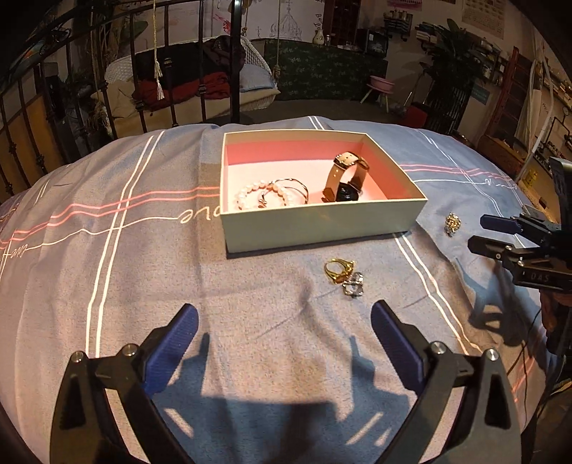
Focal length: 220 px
From the camera, the bed at column 143, row 268 is more distant than pixel column 162, row 321 by 0.03 m.
In this image, the depth of pixel column 350, row 119 is roughly 1.83 m.
Seen from the camera, pixel column 268, row 70 lies at a depth of 1.18 m.
